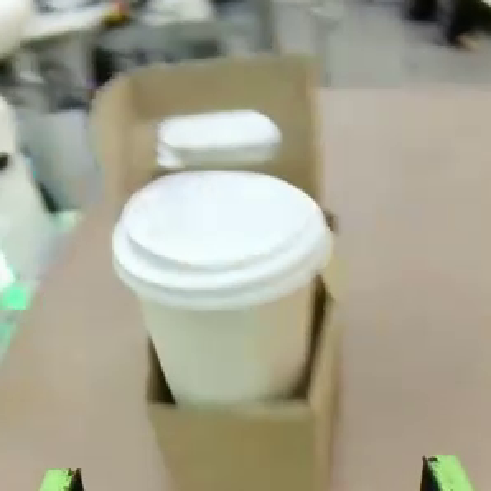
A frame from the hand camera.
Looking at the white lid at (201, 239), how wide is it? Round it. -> 9 centimetres
